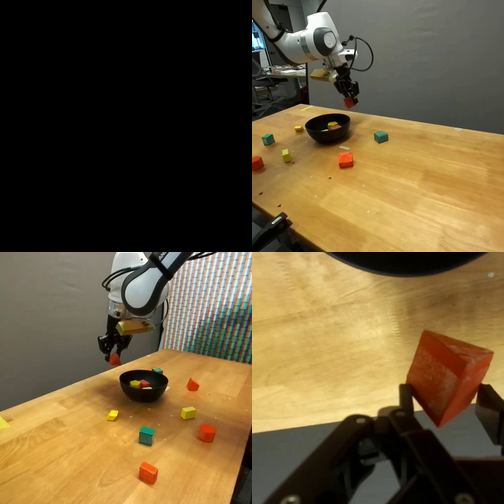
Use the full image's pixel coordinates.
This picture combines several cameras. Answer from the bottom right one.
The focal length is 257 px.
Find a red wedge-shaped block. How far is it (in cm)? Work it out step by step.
Location: (444, 374)
Edge pixels: (431, 418), (459, 340)
Apparent size = sqrt((459 - 431)^2 + (418 - 340)^2) = 83 px
Actual size: about 4.7 cm
Depth = focal length * actual size / apparent size = 257 * 4.7 / 83 = 14.6 cm
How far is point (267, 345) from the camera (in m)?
0.259
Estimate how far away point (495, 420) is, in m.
0.138
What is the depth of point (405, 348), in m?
0.260
